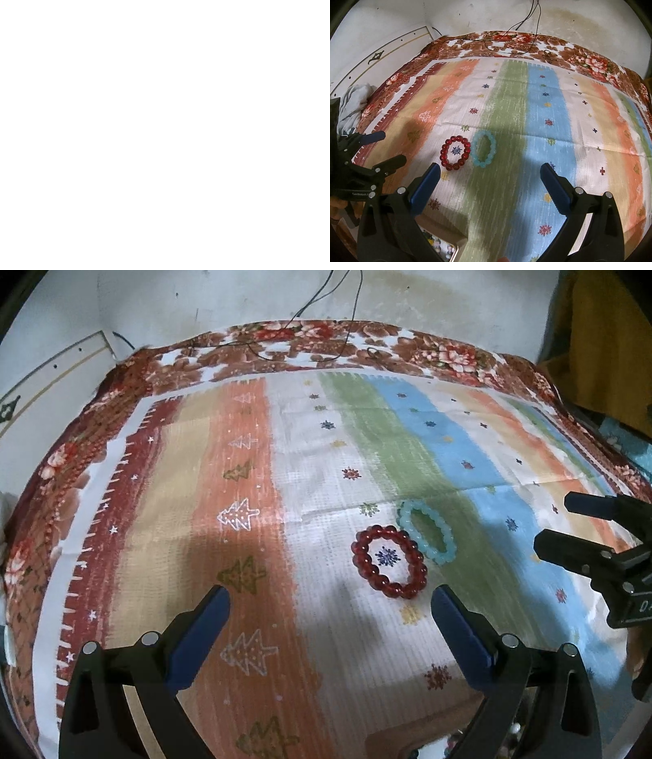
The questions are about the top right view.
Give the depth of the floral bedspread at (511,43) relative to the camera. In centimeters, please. 63.1
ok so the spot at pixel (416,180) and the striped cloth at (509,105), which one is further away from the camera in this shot striped cloth at (509,105)
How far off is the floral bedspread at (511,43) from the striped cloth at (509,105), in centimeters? 57.6
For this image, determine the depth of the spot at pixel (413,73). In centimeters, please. 51.4
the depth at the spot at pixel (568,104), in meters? 0.311
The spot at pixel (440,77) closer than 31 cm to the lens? no
